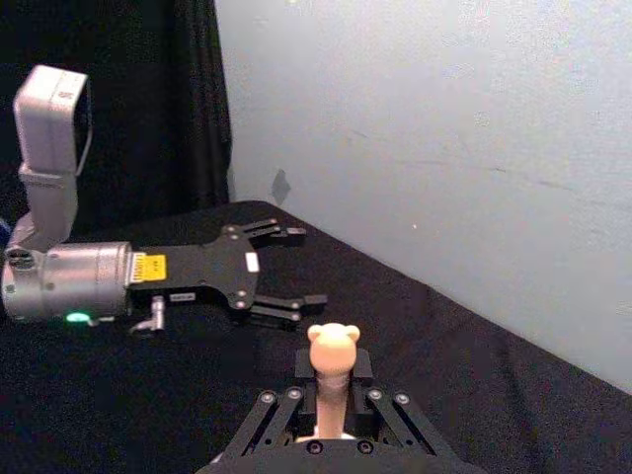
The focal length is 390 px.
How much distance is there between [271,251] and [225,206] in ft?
0.730

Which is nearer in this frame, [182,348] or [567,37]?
[567,37]

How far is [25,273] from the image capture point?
25.1 cm

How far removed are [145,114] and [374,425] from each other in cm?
85.4

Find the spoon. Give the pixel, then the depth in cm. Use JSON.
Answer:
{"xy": [334, 348], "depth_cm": 13.7}

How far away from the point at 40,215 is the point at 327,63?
1.556ft

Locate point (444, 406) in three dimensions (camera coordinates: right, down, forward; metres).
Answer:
(0.118, 0.152, 0.347)

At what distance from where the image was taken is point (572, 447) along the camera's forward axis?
0.310 m

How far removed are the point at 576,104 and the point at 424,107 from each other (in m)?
0.166

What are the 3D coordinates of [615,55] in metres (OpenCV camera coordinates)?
(0.249, -0.149, 0.318)

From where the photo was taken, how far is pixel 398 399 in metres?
0.130

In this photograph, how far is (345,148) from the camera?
601 millimetres

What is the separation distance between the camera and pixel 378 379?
14.81 inches

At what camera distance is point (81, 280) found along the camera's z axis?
268mm

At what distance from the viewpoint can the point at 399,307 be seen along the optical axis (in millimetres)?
483

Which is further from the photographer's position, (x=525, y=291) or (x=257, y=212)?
(x=257, y=212)

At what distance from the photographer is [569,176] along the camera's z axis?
0.366 metres
